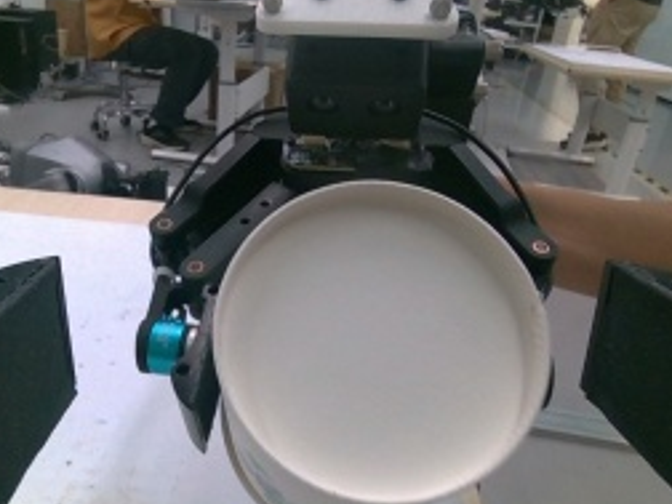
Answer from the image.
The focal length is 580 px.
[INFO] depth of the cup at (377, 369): 0.106 metres
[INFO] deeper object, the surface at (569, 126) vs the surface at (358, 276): the surface at (569, 126)
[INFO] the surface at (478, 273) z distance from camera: 0.115 metres
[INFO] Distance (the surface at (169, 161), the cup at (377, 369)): 2.778 metres
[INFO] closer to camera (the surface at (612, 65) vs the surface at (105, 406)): the surface at (105, 406)
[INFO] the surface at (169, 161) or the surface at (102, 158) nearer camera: the surface at (102, 158)
